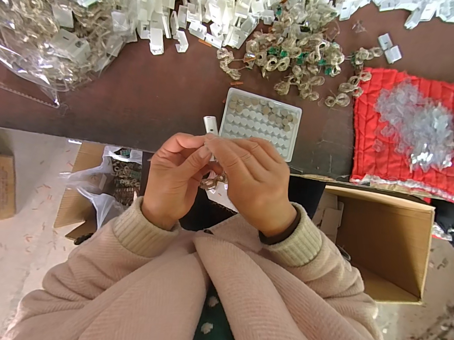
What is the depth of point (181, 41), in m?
0.312
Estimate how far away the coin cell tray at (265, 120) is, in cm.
34.3
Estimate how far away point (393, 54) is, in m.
0.384
